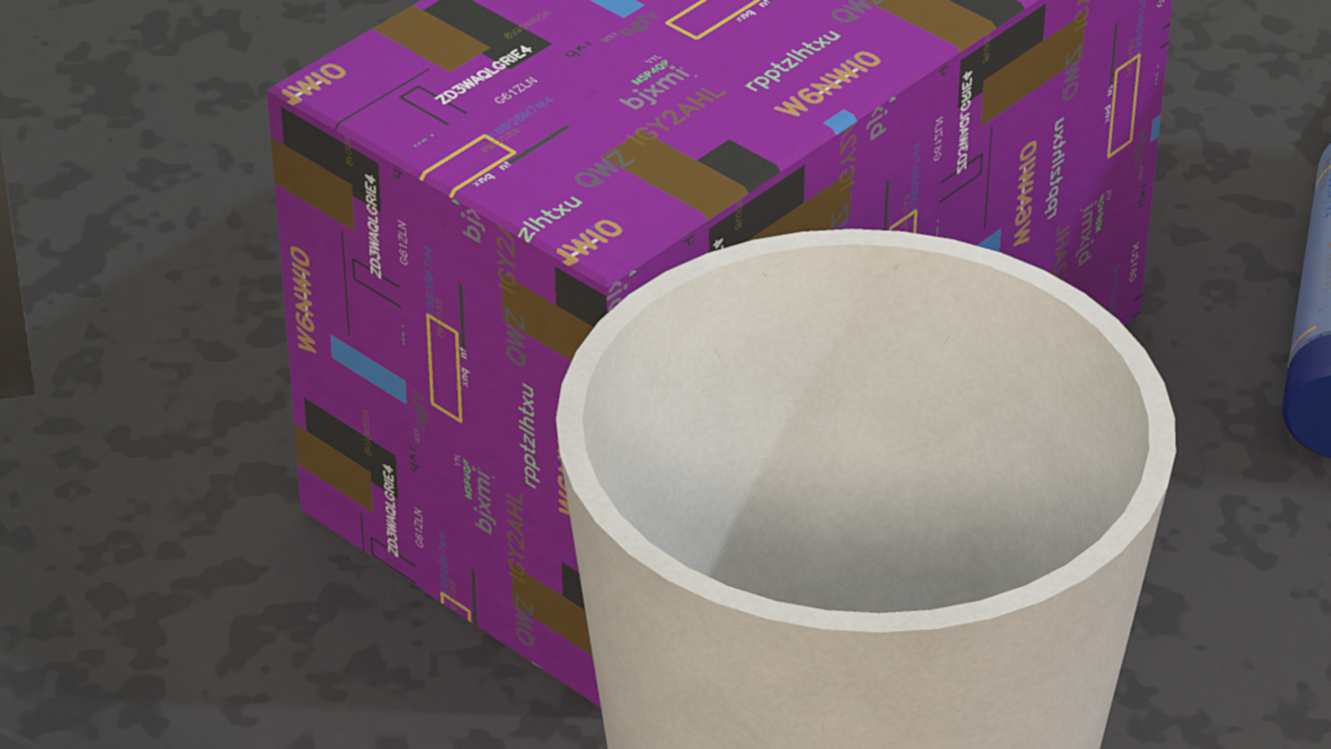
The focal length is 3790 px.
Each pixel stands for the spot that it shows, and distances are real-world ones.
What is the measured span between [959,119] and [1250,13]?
0.16 meters

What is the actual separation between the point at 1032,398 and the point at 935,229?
91 mm

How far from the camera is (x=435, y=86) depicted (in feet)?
1.74

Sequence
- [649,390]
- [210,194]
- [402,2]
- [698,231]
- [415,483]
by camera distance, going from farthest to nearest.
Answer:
[402,2]
[210,194]
[415,483]
[698,231]
[649,390]

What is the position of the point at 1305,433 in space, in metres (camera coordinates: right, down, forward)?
(0.099, 0.009, 0.589)

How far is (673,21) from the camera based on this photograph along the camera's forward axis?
543 mm

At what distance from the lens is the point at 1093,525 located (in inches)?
18.20

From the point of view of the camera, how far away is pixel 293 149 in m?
0.53

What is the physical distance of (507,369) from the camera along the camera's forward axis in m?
0.52

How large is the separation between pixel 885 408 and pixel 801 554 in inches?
0.98

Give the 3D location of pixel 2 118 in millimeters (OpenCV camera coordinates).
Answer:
(-116, -45, 661)

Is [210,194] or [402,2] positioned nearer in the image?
[210,194]

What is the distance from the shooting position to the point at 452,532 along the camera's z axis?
554mm

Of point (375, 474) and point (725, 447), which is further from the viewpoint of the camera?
point (375, 474)

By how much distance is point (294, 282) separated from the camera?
1.807 feet

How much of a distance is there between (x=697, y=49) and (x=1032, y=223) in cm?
6.9

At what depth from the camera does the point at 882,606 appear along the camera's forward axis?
0.50 m
